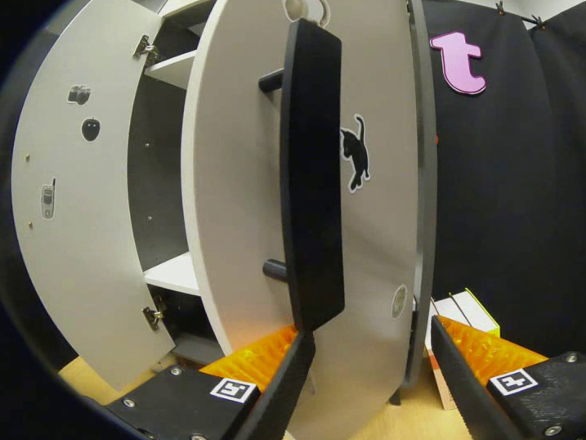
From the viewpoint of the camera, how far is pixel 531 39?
436 millimetres

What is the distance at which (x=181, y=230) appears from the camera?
59.3cm

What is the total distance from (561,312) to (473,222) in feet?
2.019

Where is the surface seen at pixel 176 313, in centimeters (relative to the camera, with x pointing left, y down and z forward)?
(29.2, 25.0, 54.7)

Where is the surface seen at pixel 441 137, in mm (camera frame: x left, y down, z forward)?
(-425, -274, 636)

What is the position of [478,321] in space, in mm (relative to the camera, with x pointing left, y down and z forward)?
(-280, 197, 312)

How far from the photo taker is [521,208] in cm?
58.2

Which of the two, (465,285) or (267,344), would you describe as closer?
(267,344)

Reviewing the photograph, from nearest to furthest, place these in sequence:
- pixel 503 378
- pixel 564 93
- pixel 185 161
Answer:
pixel 503 378 < pixel 185 161 < pixel 564 93

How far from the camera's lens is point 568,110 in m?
0.423

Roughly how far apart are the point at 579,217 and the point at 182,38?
1314 mm

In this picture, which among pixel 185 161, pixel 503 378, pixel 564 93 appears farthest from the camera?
pixel 564 93

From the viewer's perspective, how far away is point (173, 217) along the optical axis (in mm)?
563

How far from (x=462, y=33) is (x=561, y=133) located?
21.89 inches

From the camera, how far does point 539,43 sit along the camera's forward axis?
16.67 inches

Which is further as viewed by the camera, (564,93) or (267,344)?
(564,93)

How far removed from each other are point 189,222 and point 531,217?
91.2cm

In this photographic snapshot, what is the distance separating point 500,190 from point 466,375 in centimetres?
78.6

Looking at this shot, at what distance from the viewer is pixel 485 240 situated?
636 millimetres

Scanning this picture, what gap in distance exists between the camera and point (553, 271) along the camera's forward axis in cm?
54.7

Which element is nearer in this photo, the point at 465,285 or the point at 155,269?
the point at 155,269

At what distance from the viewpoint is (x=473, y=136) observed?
604 millimetres

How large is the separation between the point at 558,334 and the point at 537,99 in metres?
1.068
